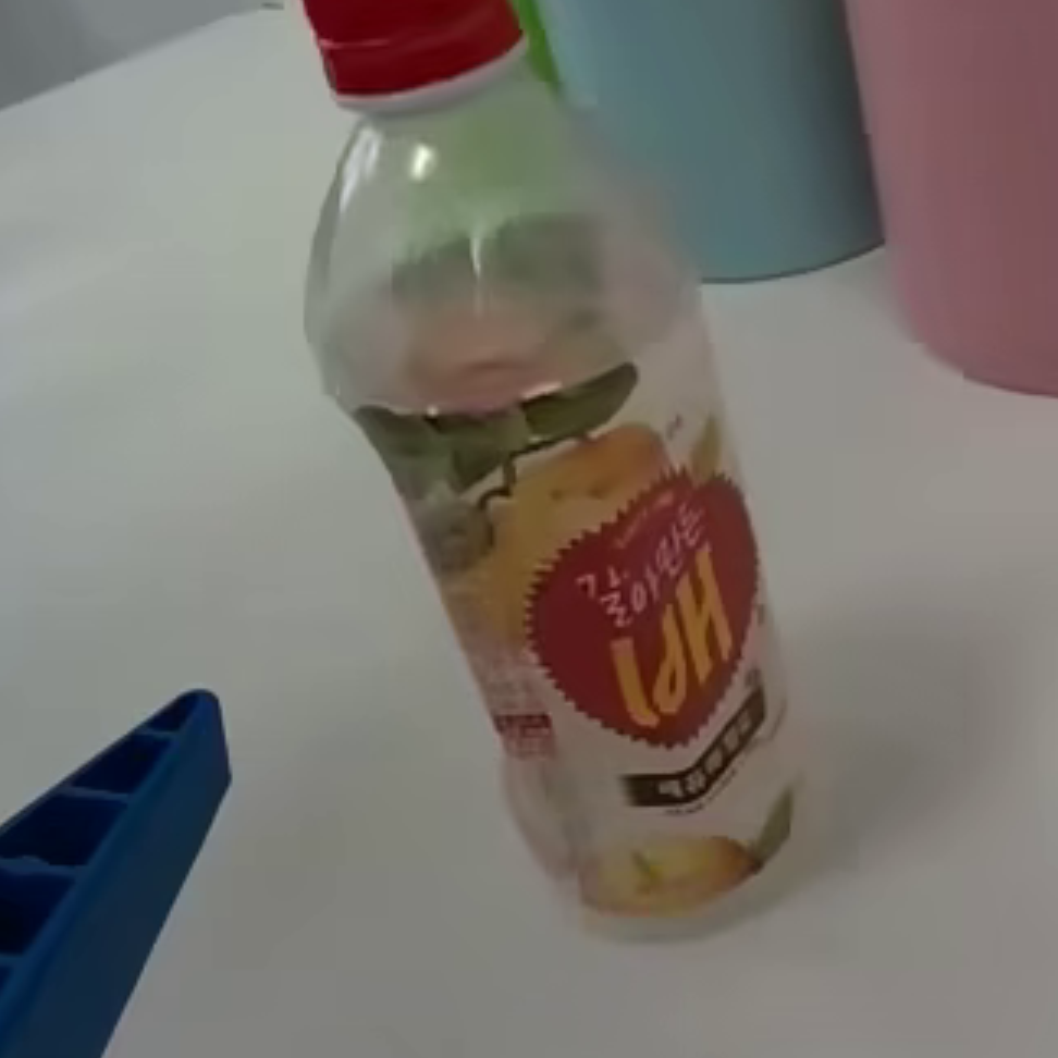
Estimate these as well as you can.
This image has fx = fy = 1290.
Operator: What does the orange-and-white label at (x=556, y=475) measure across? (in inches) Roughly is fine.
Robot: 2 in
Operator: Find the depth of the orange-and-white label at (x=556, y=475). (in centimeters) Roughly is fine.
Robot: 21 cm
